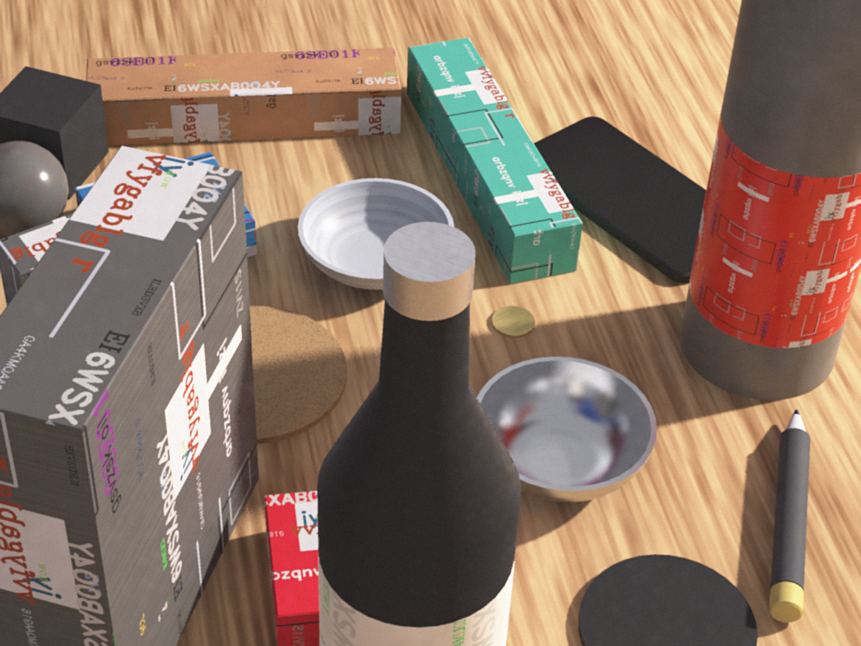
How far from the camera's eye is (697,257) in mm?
918

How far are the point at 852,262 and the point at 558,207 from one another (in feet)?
0.605

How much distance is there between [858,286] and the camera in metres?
1.006

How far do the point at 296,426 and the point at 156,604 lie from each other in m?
0.170

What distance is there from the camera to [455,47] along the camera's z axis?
3.631ft

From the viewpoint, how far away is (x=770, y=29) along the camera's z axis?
791mm

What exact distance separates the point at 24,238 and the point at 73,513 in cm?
27.5

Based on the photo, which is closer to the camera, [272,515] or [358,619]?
[358,619]

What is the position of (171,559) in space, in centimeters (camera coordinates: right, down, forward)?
(-11.6, 10.6, 76.5)

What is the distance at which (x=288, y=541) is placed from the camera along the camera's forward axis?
0.814 m

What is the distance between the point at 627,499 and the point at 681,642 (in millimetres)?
94

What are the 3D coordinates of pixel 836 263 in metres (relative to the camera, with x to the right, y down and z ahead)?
(0.208, -0.031, 0.872)

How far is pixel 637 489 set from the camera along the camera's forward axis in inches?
34.76

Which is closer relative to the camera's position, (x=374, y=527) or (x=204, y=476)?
(x=374, y=527)

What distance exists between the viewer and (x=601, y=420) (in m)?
0.907

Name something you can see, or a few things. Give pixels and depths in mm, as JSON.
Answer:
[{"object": "bowl", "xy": [570, 426], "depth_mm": 909}, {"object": "phone", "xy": [628, 193], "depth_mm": 1049}]

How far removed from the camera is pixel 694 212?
1038mm

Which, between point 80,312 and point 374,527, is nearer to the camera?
point 374,527
